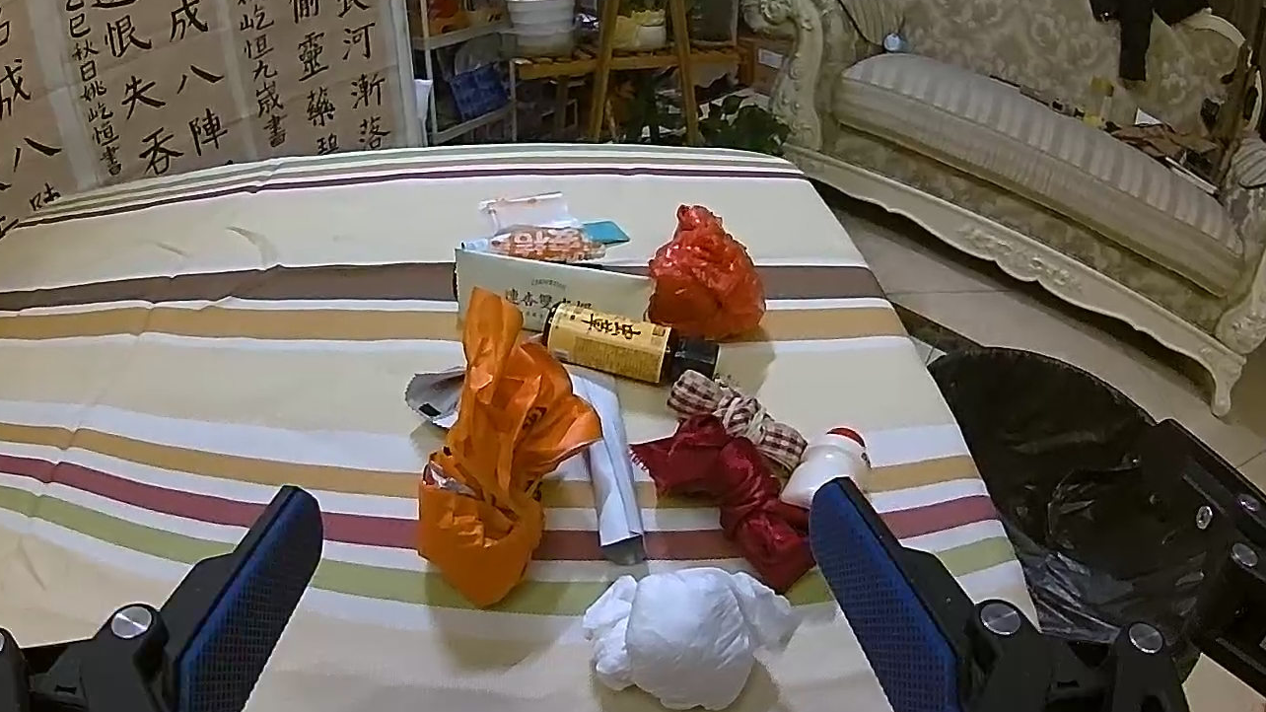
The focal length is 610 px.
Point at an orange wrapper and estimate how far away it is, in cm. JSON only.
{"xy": [520, 411], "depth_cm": 17.8}
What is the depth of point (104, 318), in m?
0.295
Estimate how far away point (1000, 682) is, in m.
0.050
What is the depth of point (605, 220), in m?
0.352
